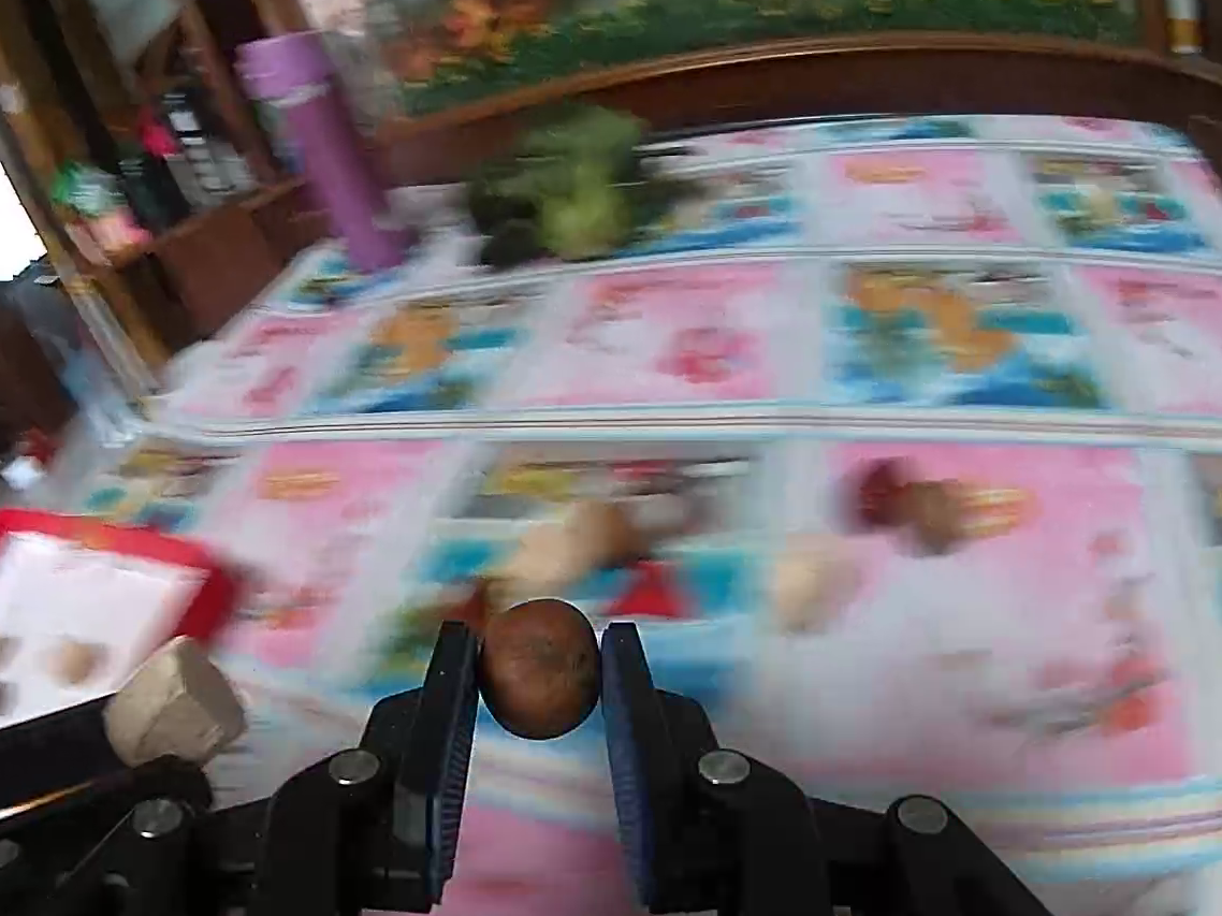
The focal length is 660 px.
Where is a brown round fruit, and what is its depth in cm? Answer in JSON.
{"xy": [542, 652], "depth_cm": 11.1}
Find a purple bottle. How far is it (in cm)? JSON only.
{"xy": [286, 70], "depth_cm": 41.0}
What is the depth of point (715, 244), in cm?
36.9
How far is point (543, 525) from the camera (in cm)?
24.2
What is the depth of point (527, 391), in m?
0.310
